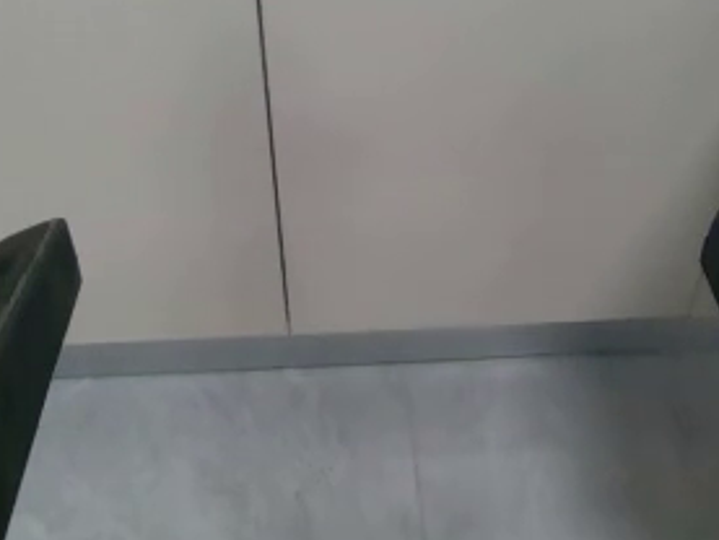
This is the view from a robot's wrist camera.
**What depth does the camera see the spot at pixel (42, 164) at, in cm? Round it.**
71 centimeters.

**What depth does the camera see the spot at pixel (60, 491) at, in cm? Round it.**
88 centimeters.

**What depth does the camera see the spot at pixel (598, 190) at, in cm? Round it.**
78 centimeters.

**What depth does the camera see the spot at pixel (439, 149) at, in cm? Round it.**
73 centimeters.

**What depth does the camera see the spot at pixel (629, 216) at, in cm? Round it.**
81 centimeters.

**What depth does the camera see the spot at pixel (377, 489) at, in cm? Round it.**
89 centimeters.

